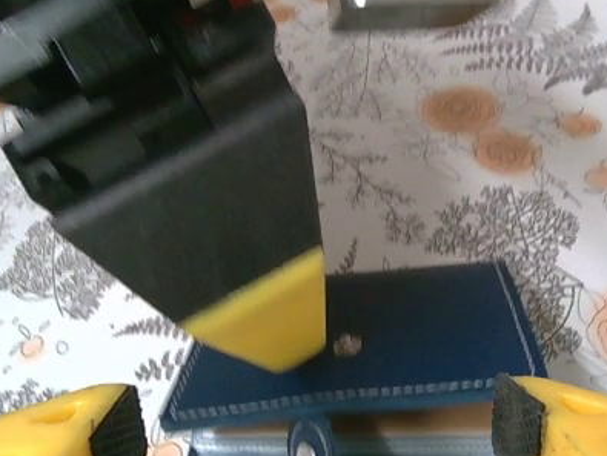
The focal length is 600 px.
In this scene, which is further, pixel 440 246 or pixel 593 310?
pixel 440 246

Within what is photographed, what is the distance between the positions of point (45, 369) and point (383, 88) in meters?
0.21

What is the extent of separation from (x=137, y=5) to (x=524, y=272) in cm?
16.8

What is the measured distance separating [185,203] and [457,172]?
0.17m

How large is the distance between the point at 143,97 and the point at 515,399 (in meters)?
0.10

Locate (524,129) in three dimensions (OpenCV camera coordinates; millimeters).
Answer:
(105, -47, 281)

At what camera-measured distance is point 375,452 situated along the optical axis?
0.575 feet

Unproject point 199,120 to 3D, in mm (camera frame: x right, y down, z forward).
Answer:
(-23, -24, 131)

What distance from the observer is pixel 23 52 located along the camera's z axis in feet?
0.38

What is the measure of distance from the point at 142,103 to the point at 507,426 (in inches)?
3.82

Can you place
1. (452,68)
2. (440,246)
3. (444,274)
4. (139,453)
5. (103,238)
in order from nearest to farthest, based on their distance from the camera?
(139,453), (103,238), (444,274), (440,246), (452,68)

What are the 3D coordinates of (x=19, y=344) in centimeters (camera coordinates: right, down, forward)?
(-11.4, 4.6, 24.4)

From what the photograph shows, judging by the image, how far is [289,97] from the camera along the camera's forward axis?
0.13 meters

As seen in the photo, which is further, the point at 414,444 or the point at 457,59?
the point at 457,59

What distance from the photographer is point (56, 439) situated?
0.244ft

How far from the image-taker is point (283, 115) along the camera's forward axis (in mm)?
127

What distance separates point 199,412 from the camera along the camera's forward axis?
0.17 metres

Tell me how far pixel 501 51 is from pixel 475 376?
9.18 inches

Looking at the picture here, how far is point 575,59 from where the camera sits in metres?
0.32

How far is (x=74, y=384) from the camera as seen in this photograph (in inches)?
8.89

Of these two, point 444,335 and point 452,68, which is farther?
point 452,68

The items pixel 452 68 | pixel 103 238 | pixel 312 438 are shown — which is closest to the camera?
pixel 103 238

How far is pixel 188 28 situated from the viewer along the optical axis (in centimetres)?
13.4
